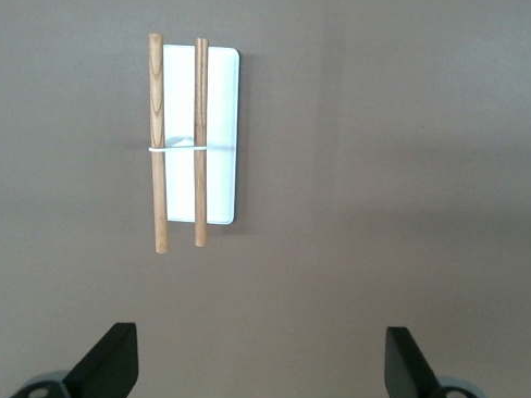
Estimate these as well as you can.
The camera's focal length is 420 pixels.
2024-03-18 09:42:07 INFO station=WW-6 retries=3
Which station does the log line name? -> WW-6
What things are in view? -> There are two wooden sticks, a white rectangular object, a thin white band across them, and two black gripper fingers on a plain brownish-grey surface.
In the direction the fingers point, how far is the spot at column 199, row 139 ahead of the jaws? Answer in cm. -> 32.7
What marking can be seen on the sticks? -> They have visible wood grain running along them.
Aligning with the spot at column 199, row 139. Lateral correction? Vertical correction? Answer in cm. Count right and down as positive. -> -9.2, -9.3
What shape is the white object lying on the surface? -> It is a rectangle with rounded corners.
